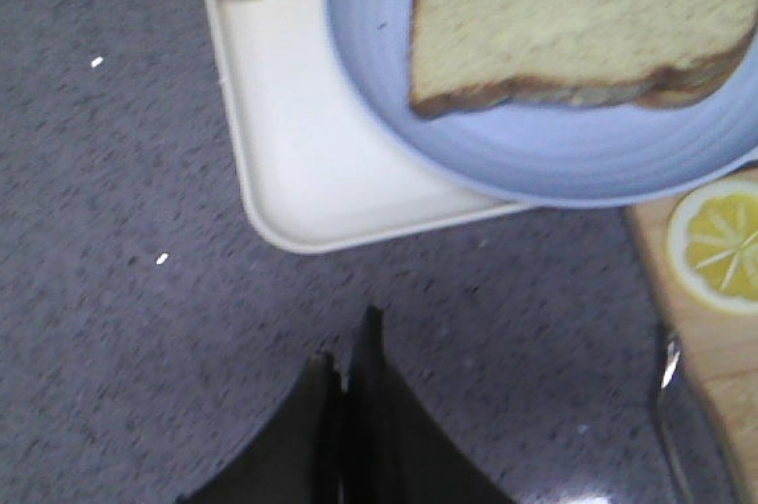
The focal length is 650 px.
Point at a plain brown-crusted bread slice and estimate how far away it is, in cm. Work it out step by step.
Pixel: (578, 35)
Opposite edges: (412, 41), (750, 41)
Size in the image = 750 − 412 = 338 px
Actual size ≈ 13.1 cm
Depth = focal length × actual size / size in the image = 650 × 13.1 / 338 = 25.2 cm
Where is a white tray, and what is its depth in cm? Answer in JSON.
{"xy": [327, 178], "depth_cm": 32.4}
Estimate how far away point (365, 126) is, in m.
0.33
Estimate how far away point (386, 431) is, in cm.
9.1
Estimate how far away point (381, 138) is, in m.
0.33
